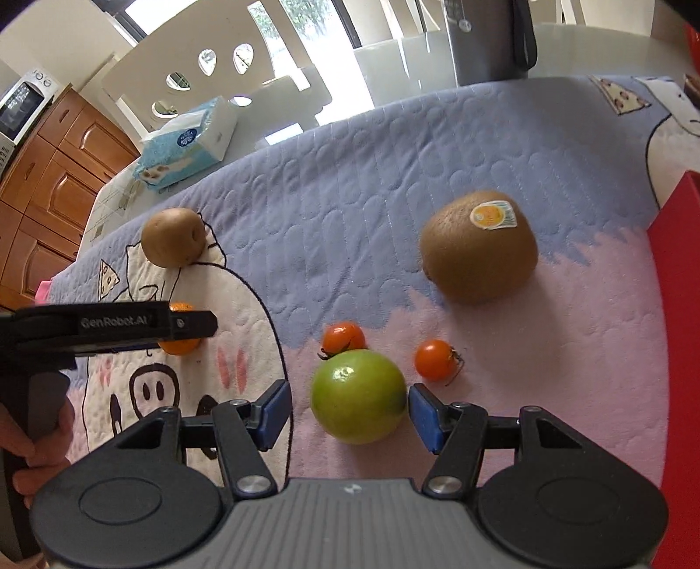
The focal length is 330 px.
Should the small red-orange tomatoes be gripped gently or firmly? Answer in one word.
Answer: Gently
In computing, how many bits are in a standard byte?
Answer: Eight bits
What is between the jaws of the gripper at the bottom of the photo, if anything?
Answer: A round green fruit
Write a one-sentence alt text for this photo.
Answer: Grippers reach toward fruit and small tomatoes spread out on a quilted cloth with a cartoon pattern.
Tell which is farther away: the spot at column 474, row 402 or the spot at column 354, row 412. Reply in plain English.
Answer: As for the spot at column 474, row 402 and the spot at column 354, row 412, the farther away is the spot at column 474, row 402.
